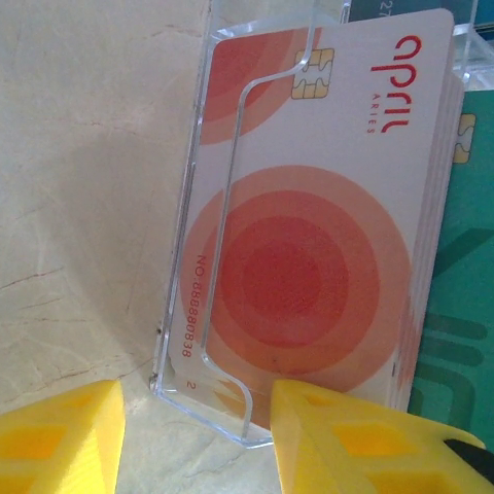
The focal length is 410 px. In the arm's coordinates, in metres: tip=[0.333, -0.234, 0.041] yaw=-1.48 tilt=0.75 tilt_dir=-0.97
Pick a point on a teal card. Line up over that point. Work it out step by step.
Teal card: pixel (478, 310)
Going straight down, the gripper lands at: (145, 371)
Offset right in the picture ≈ 0.044 m
Offset up in the picture ≈ 0.022 m
Picture right, in the arm's axes = (cos(yaw), sin(yaw)) = (cos(-1.48), sin(-1.48)) = (0.091, -0.996)
Picture up, in the arm's axes = (-sin(yaw), cos(yaw)) = (0.996, 0.091)
Move = offset right · picture right + offset up · picture up = 0.044 · (0.091, -0.996) + 0.022 · (0.996, 0.091) = (0.026, -0.042) m
New position = tip + move = (0.333, -0.234) + (0.026, -0.042) = (0.359, -0.276) m
Distance to move = √(0.026² + (-0.042)²) = 0.049 m
Already lined up (within 0.02 m)? 0.049 ≥ 0.02, so no
